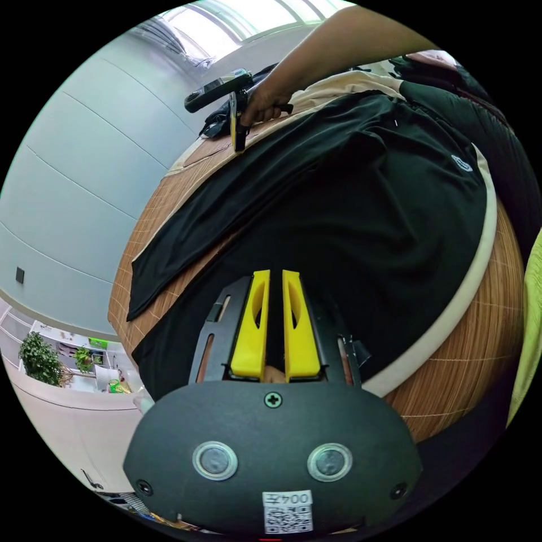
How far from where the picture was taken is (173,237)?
0.397 meters

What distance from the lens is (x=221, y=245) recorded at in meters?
0.292

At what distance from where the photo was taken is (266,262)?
0.232 metres

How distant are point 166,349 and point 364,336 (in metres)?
0.364

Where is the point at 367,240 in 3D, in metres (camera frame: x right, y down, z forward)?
(0.118, -0.044, 0.179)

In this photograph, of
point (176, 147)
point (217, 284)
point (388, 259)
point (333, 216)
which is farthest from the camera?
point (176, 147)

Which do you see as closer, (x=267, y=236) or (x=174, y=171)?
(x=267, y=236)

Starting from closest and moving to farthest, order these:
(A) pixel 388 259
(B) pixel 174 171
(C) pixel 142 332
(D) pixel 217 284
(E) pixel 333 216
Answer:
(A) pixel 388 259 → (E) pixel 333 216 → (D) pixel 217 284 → (C) pixel 142 332 → (B) pixel 174 171

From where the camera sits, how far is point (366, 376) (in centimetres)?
13.0

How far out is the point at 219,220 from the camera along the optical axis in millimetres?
314

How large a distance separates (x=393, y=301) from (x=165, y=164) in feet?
6.235

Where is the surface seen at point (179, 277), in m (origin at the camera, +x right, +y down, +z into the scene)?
(-0.216, 0.004, 0.329)

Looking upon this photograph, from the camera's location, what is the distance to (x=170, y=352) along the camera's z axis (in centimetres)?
26.8

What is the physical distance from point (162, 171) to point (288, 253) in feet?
5.634

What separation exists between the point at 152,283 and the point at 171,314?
0.536ft

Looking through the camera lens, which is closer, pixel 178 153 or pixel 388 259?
pixel 388 259

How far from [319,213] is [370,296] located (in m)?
0.135

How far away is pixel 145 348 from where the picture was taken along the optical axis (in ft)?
1.022

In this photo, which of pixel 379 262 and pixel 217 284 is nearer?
pixel 379 262

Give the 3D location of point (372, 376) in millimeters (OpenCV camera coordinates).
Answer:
(104, 105, 127)

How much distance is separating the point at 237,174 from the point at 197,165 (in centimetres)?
41.7

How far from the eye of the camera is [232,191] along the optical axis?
12.89 inches

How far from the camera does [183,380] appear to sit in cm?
23.1
